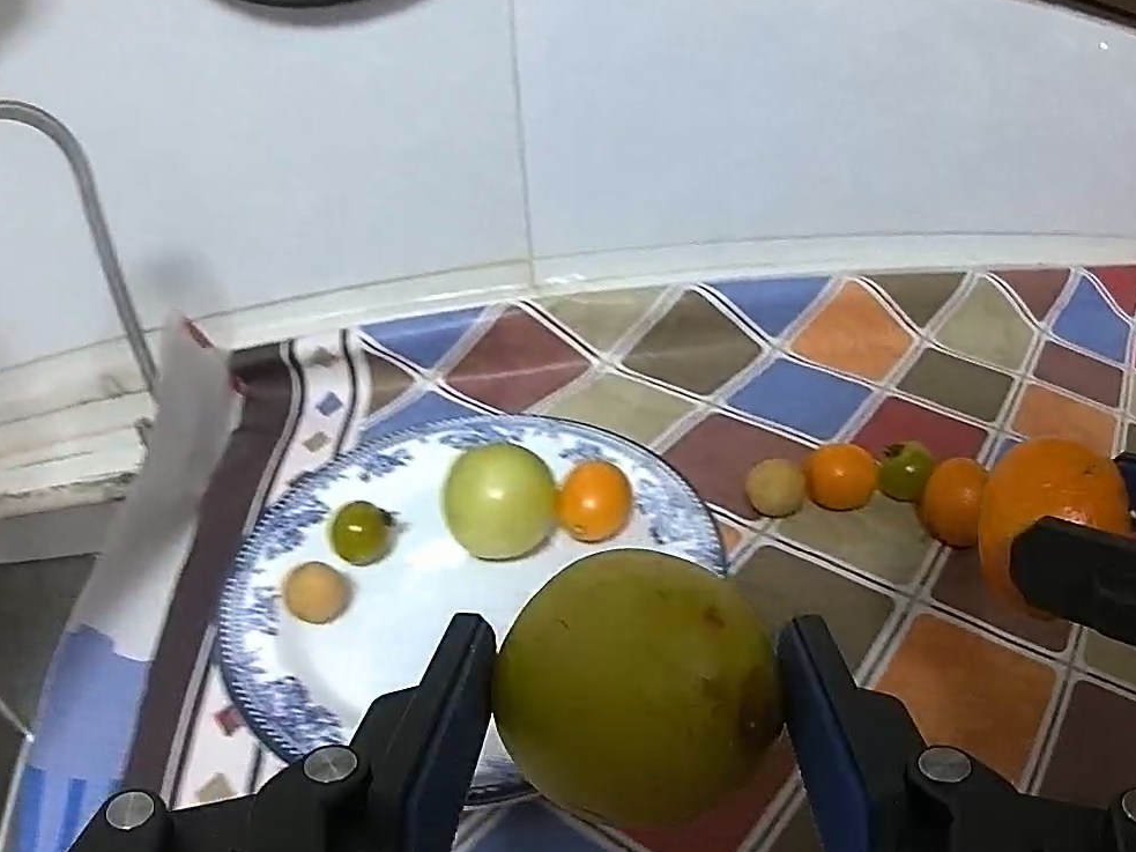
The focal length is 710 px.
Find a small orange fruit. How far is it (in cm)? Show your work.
Location: (593, 499)
Opposite edges: (556, 501), (633, 501)
Apparent size = 633 − 556 = 77 px
Physical size ≈ 3.4 cm
Distance = focal length × physical size / apparent size = 710 × 3.4 / 77 = 31.4 cm
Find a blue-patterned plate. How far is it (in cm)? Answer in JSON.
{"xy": [264, 578], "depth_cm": 28.7}
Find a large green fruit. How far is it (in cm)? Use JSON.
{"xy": [639, 686], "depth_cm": 9.8}
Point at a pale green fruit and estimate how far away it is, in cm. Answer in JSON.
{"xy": [500, 499], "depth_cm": 28.4}
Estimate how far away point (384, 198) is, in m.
0.39
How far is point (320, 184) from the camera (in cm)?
37.4
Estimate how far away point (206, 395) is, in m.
0.36
